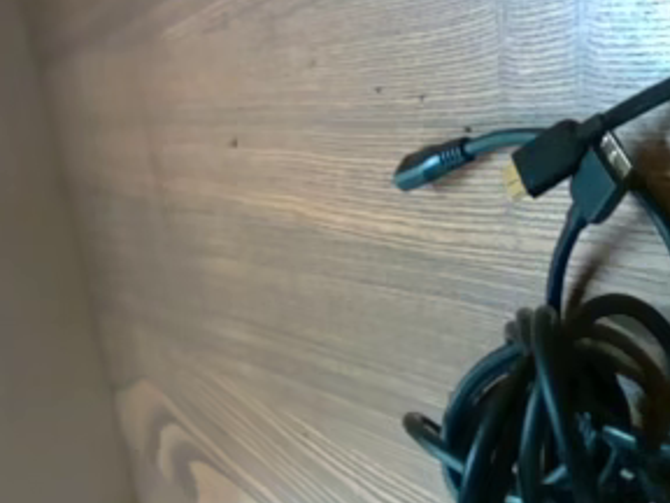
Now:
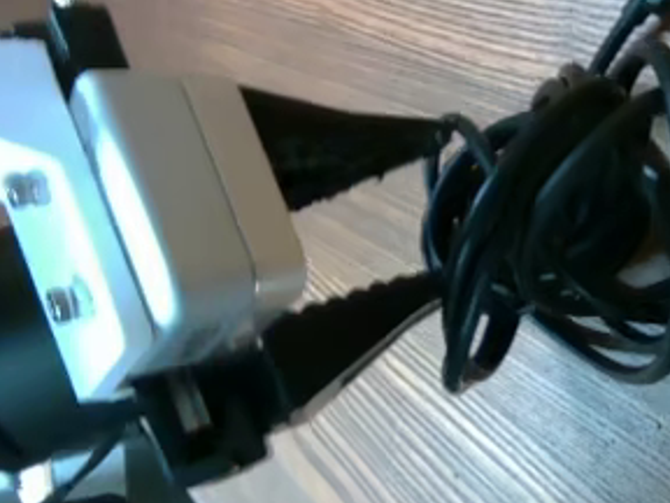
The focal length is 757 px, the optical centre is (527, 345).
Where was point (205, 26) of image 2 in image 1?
[199, 243]
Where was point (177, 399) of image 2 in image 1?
out of view
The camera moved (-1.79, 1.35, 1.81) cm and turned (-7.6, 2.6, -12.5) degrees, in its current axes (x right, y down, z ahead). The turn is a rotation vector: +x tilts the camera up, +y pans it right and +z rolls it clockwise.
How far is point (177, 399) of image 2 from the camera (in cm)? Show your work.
In image 1: out of view, so can't triangulate
Estimated depth: about 17.1 cm
